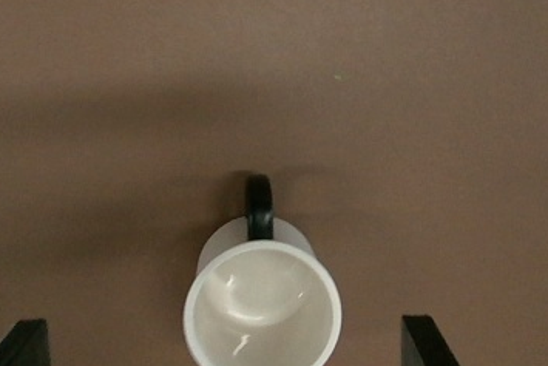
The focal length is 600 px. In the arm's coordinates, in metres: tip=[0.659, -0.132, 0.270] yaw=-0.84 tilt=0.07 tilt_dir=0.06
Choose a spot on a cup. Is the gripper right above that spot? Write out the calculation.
Cup: pixel (263, 317)
Where the gripper would land: (230, 168)
Error right in the picture ≈ 0.023 m
Error up in the picture ≈ -0.108 m
Picture right, in the arm's axes = (cos(yaw), sin(yaw)) = (cos(-0.84), sin(-0.84)) = (0.667, -0.745)
Picture up, in the arm's axes = (-sin(yaw), cos(yaw)) = (0.745, 0.667)
Move = error right * picture right + error up * picture up = 0.023 * (0.667, -0.745) + (-0.108) * (0.745, 0.667) = (-0.065, -0.089) m
Target = tip + move = (0.659, -0.132) + (-0.065, -0.089) = (0.594, -0.221) m
Length of the move = sqrt((-0.065)^2 + (-0.089)^2) = 0.110 m
Lined up (within 0.02 m)? 0.110 >= 0.02, so no
